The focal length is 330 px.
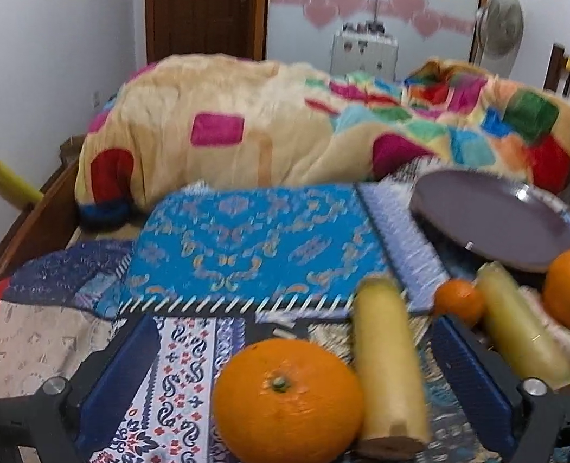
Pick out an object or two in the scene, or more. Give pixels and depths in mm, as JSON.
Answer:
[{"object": "small tangerine", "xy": [460, 301], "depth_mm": 189}]

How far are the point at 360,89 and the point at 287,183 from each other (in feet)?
2.155

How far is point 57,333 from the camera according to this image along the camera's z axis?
28.8 cm

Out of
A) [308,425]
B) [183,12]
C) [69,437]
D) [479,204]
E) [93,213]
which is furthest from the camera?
[183,12]

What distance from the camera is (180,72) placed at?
65.4 centimetres

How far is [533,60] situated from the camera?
1.339 meters

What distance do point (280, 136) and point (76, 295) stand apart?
0.403 metres

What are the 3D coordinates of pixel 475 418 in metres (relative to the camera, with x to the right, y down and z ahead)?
(0.054, 0.055, 0.074)

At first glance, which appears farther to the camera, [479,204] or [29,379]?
[479,204]

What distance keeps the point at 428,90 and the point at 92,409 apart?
1.275 m

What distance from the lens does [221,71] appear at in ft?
2.393

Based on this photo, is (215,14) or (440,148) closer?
(440,148)

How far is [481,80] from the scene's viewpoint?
0.802 meters

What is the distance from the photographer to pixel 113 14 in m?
1.713

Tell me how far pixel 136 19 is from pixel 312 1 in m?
1.462

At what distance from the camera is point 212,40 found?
7.495ft

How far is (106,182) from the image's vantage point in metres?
0.555

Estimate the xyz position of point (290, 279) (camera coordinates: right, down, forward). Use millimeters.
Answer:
(4, 36, 248)
